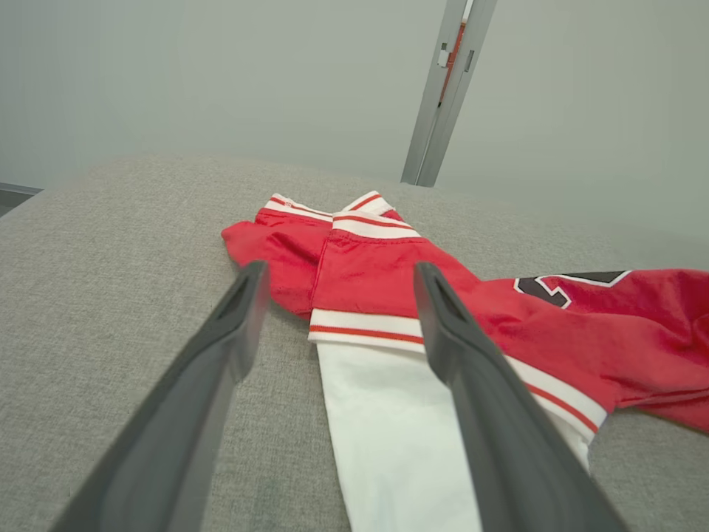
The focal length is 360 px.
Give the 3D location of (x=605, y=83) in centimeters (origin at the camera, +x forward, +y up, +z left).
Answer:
(64.7, 32.5, -44.6)

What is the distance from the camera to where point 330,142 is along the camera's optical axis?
72.0cm

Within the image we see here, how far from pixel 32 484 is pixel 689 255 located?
590 millimetres

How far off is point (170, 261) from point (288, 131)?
528mm

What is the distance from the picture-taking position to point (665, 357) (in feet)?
0.71

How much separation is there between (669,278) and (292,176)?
13.28 inches

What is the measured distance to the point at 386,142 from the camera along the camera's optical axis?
717 millimetres

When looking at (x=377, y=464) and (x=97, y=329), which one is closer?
(x=377, y=464)

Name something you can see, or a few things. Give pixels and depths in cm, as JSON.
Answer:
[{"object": "grey metal frame post", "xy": [445, 95], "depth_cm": 66.6}]

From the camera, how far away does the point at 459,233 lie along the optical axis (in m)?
0.35

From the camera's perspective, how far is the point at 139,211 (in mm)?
297

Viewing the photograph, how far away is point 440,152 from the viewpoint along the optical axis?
2.391 ft

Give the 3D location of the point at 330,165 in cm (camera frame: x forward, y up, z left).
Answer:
(74.8, 21.0, 5.0)

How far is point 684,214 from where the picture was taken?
0.80m

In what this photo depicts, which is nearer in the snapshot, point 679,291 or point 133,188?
point 679,291

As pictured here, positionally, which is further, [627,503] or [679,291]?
[679,291]

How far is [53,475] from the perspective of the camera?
0.14 m

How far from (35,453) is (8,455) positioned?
0.038 feet
